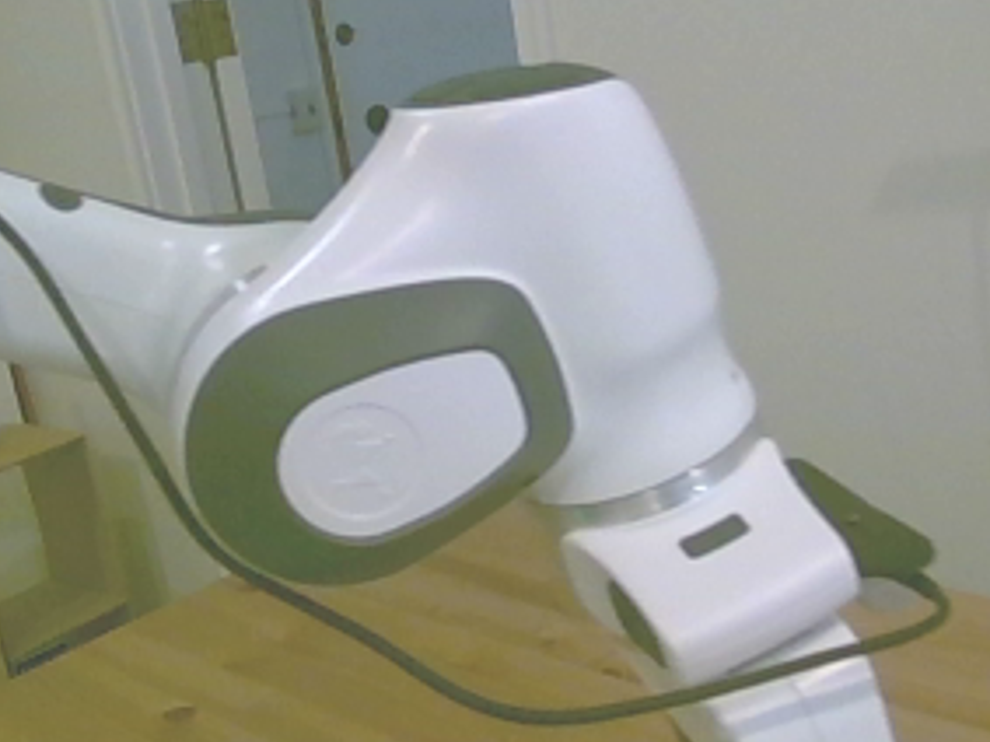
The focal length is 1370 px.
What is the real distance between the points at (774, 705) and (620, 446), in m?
0.09
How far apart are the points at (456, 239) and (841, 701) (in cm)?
17.6
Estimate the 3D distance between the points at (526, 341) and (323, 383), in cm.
5.8
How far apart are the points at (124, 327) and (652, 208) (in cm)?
19.4
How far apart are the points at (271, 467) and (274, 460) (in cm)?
0.2
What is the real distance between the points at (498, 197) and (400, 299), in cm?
4.1
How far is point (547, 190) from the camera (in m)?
0.40
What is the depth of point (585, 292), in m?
0.41
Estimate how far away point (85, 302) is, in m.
0.46
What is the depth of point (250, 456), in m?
0.38
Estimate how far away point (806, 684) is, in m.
0.40
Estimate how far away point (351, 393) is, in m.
0.38
